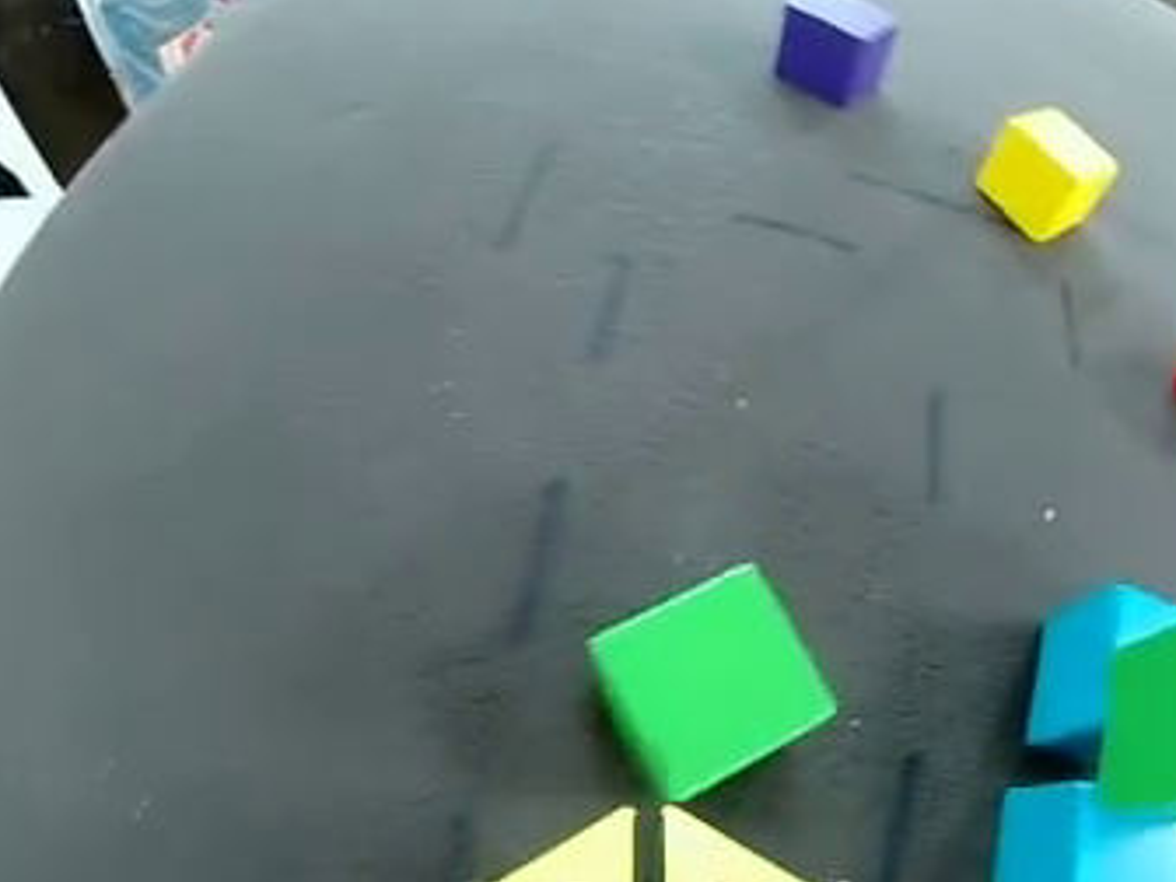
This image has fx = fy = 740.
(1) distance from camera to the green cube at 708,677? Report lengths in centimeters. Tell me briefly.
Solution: Roughly 11.5cm.
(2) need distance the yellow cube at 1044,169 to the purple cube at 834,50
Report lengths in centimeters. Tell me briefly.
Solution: About 7.8cm apart.
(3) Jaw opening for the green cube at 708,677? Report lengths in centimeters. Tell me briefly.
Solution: That'd be about 3.2cm.
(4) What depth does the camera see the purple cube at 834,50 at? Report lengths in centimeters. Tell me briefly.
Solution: Its depth is about 19.7cm.
